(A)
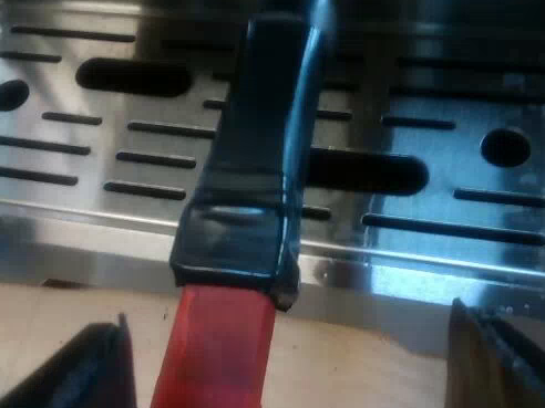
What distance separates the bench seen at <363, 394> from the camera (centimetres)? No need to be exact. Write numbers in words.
Twenty-eight centimetres.

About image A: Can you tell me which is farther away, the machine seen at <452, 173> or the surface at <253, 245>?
The machine seen at <452, 173>.

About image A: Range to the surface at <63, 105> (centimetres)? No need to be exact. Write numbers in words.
Thirty-one centimetres.

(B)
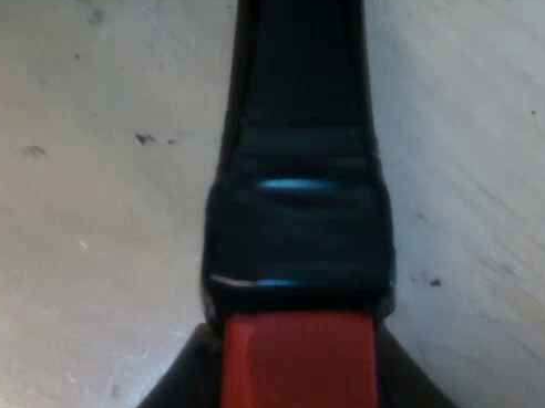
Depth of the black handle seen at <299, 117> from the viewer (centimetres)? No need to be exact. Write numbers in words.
Ten centimetres.

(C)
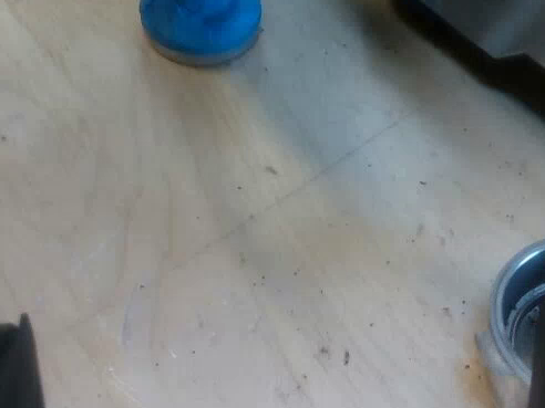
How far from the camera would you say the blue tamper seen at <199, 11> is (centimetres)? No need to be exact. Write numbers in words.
Twenty-seven centimetres.

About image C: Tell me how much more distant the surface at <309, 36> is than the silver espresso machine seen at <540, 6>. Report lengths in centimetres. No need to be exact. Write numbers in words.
Five centimetres.

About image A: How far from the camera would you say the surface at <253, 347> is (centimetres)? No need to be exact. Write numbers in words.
Fourteen centimetres.

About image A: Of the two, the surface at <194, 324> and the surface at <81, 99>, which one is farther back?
The surface at <81, 99>.

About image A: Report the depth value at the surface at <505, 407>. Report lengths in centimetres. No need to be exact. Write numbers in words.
Nine centimetres.

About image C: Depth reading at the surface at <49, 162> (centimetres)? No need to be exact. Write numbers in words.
Twenty-five centimetres.

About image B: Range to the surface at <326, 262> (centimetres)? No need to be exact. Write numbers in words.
Nine centimetres.

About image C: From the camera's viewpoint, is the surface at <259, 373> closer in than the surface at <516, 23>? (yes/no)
Yes.

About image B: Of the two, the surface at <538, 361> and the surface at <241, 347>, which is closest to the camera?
The surface at <241, 347>.

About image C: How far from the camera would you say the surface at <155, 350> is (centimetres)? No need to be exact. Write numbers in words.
Twenty-one centimetres.

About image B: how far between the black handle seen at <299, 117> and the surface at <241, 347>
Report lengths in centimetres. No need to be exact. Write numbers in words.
Four centimetres.

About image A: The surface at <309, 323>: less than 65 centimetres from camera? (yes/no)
Yes.

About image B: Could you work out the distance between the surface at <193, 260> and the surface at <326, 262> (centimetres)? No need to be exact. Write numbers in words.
Eight centimetres.

